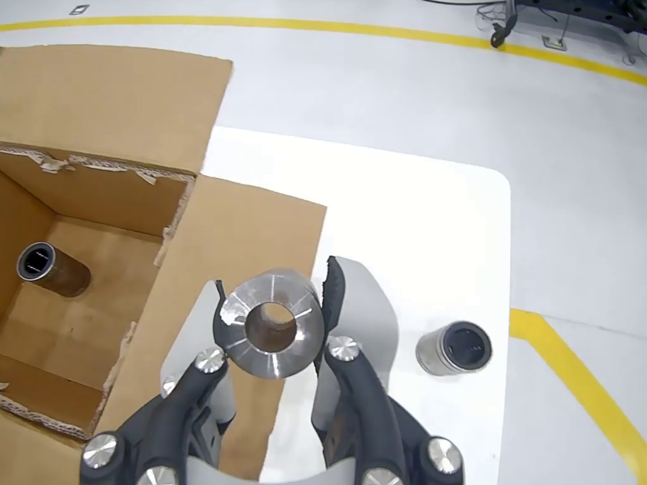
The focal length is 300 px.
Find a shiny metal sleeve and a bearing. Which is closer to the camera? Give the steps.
Shiny metal sleeve: pixel (275, 331), depth ≈ 10.8 cm
Bearing: pixel (48, 269), depth ≈ 34.3 cm
Comparison: 10.8 < 34.3
Answer: shiny metal sleeve
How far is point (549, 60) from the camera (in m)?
1.35
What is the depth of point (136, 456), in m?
0.07
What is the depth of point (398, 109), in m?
1.33
